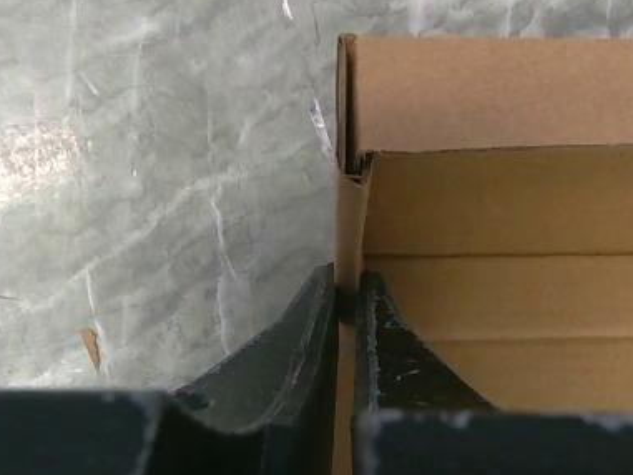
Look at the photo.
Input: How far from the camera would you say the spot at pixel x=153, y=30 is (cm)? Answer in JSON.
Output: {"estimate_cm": 16.2}
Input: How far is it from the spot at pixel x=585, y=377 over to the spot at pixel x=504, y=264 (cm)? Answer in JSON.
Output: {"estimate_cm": 3.5}
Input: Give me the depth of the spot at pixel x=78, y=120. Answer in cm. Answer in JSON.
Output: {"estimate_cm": 15.9}
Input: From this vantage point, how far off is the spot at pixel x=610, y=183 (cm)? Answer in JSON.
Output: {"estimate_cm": 14.2}
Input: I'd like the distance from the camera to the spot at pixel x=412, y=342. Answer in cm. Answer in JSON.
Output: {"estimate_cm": 9.8}
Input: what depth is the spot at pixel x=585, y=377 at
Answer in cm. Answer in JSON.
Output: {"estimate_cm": 16.0}
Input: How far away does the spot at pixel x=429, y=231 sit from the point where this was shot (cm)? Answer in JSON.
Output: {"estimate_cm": 16.1}
